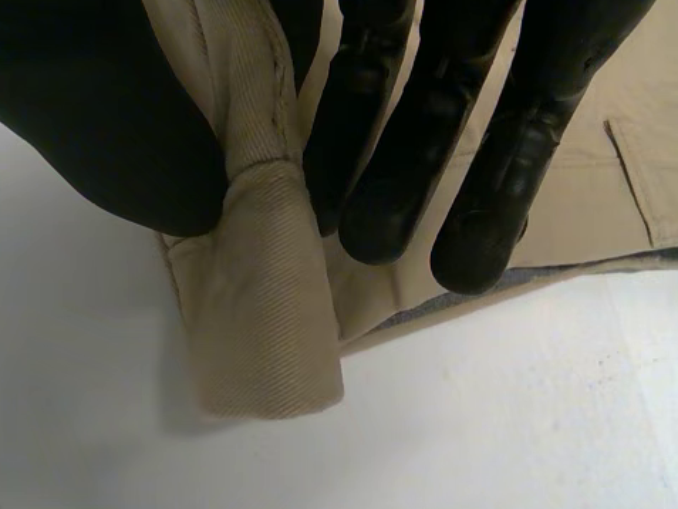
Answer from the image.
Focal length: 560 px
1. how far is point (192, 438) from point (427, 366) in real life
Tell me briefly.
Around 7.6cm, point to point.
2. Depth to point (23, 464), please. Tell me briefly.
Approximately 11.3cm.
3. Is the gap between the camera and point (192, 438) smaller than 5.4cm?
no
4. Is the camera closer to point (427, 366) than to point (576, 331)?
yes
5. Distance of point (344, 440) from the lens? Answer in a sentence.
It's about 15.2cm away.
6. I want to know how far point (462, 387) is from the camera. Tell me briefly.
17.9cm, roughly.
